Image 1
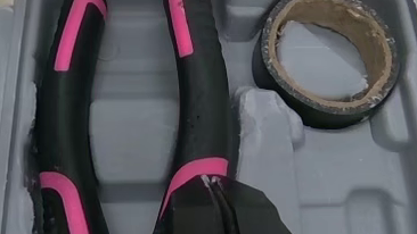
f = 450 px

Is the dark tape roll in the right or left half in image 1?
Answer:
right
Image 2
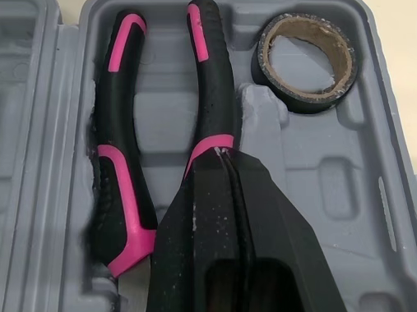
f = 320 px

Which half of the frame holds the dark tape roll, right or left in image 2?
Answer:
right
